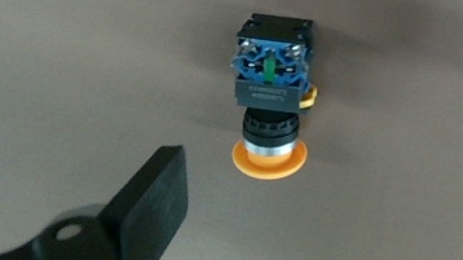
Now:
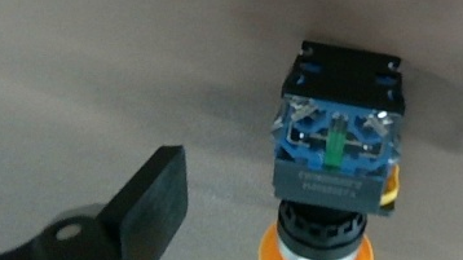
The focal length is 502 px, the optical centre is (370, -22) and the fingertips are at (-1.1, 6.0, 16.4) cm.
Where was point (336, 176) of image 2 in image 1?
[271, 87]
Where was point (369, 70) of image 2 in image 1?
[290, 25]
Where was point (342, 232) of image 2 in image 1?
[279, 127]
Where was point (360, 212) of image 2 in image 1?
[294, 113]
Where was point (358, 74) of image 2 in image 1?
[283, 27]
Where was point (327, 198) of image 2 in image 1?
[268, 103]
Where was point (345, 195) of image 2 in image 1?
[278, 100]
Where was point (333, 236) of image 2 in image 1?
[273, 129]
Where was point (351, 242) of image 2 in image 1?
[287, 134]
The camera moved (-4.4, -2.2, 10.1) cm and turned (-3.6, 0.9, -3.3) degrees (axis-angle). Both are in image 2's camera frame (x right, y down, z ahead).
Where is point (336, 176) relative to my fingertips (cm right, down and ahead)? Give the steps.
Match in image 1: (271, 87)
Lens distortion: small
Corrected for the turn = (271, 87) rotated by (3.6, -0.9, 3.3) degrees = (259, 49)
Shift in y = 49 − 176 = -127 px
Pixels from centre = 49 − (-22) = 71 px
Depth = (focal length × move down − pixels from centre × move ahead) ÷ shift = (502 × (-2.2) − 71 × 10.1) ÷ (-127) = (-1104.4 − 717.1) ÷ (-127) = -1821.5 ÷ (-127) = 14.3 cm
Right of the camera = (x − centre x) × depth ÷ focal length = (336 − 370) × 14.3 ÷ 502 = -1.0 cm
Down from the camera = (y − centre y) × depth ÷ focal length = (176 − (-22)) × 14.3 ÷ 502 = 5.6 cm
Offset = (right, down, depth) − fingertips = (-1.0, 5.6, 14.3) − (-1.1, 6.0, 16.4) = (0.1, -0.4, -2.1) cm
Would the fingertips close on that exact spot? yes
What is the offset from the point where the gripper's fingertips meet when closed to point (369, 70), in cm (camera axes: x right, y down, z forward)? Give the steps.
Match in image 1: (290, 25)
Lens distortion: small
Corrected for the turn = (290, 25) rotated by (3.6, -0.9, 3.3) degrees = (281, -11)
Shift in x = 281 − 369 = -88 px
Pixels from centre = 281 − 370 = -89 px
Depth = (focal length × move right − pixels from centre × move ahead) ÷ shift = (502 × (-4.4) − (-89) × 10.1) ÷ (-88) = (-2208.8 − (-898.9)) ÷ (-88) = -1309.9 ÷ (-88) = 14.9 cm
Right of the camera = (x − centre x) × depth ÷ focal length = (369 − 370) × 14.9 ÷ 502 = 0.0 cm
Down from the camera = (y − centre y) × depth ÷ focal length = (70 − (-22)) × 14.9 ÷ 502 = 2.7 cm
Offset = (right, down, depth) − fingertips = (0.0, 2.7, 14.9) − (-1.1, 6.0, 16.4) = (1.1, -3.3, -1.5) cm
Would the fingertips close on that exact spot? no
